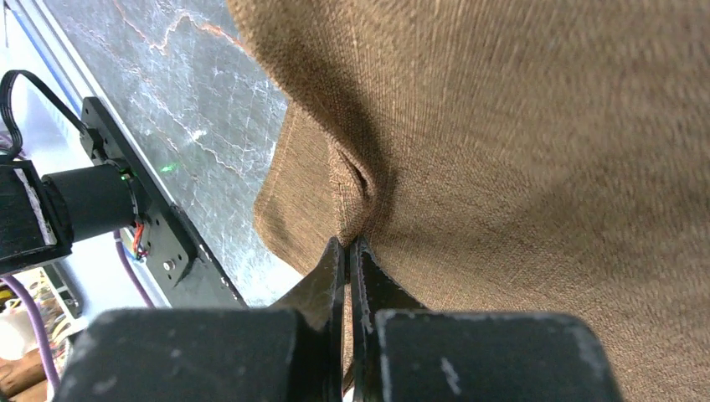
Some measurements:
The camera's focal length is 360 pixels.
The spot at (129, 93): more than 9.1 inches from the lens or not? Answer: Yes
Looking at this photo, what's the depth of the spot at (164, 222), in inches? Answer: ~12.6 inches
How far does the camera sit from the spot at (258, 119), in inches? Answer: ~9.0 inches
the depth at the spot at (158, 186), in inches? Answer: ~13.0 inches
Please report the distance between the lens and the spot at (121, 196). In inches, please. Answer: ~12.8 inches
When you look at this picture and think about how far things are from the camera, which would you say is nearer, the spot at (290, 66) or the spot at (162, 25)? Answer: The spot at (290, 66)
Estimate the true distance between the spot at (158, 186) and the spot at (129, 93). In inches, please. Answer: ~3.4 inches
